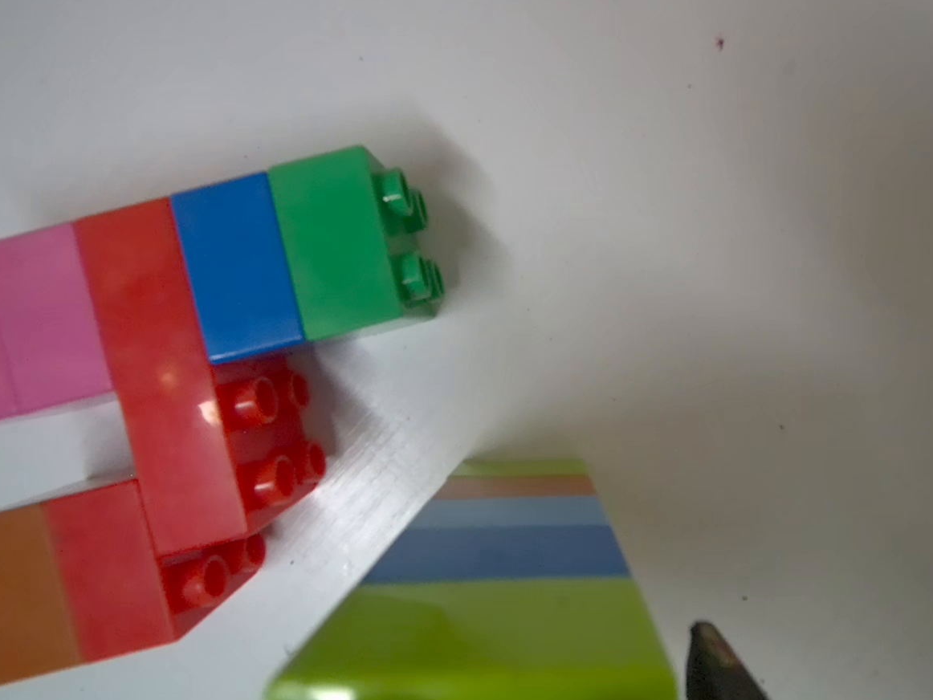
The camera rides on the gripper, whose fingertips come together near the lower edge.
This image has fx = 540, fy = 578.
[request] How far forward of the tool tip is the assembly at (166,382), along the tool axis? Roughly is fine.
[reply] 0.03 m.
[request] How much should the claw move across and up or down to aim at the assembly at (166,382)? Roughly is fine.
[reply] Needs 0.07 m left and 0.04 m up to point at the assembly at (166,382).
